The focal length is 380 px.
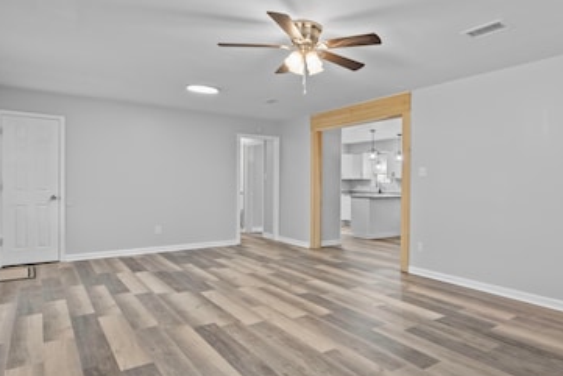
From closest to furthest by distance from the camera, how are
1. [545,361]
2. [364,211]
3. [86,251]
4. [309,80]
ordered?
[545,361]
[309,80]
[86,251]
[364,211]

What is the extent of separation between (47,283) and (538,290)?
5.47 m

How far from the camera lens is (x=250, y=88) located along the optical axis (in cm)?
531

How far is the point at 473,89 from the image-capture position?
4.05m

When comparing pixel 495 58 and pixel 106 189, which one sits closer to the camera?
pixel 495 58

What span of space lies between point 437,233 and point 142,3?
12.5 ft

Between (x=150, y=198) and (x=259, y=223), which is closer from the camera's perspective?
(x=150, y=198)

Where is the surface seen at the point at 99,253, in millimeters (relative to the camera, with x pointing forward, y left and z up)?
(6675, 2629, -992)

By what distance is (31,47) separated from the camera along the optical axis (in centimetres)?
426

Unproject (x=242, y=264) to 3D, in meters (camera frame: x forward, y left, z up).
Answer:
(5.87, 0.47, -1.11)

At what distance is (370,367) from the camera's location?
2.46m

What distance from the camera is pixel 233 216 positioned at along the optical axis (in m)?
7.72

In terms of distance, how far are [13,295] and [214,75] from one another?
3105 mm

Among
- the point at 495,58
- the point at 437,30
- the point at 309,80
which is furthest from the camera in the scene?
the point at 309,80

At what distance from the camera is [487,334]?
9.20 ft

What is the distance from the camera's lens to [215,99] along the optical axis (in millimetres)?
6147

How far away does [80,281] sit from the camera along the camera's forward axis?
5195mm

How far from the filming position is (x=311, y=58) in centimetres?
302

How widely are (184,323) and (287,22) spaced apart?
101 inches

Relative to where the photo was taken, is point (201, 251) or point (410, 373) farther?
point (201, 251)

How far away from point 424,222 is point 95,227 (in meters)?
4.98

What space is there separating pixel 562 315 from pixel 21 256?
22.4 feet

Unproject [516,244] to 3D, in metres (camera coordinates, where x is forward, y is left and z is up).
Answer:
(3.60, -2.49, -0.60)
